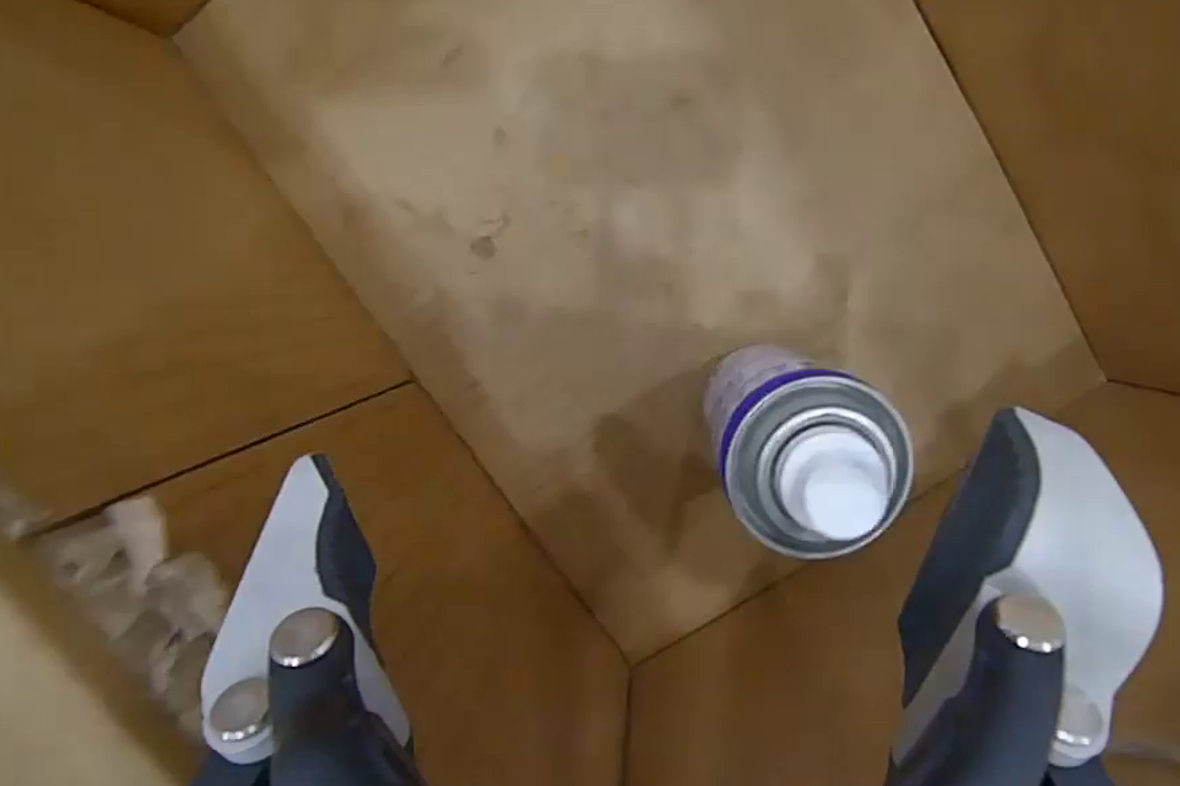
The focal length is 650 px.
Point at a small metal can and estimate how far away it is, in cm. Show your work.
Pixel: (815, 456)
Edges: (719, 468), (904, 424)
Apparent size = √((904 − 719)² + (468 − 424)²) = 190 px
True size ≈ 4.4 cm
Depth = focal length × true size ÷ apparent size = 650 × 4.4 ÷ 190 = 15.1 cm
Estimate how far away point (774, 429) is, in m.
0.144
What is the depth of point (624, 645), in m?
0.266
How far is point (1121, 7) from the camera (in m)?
0.142
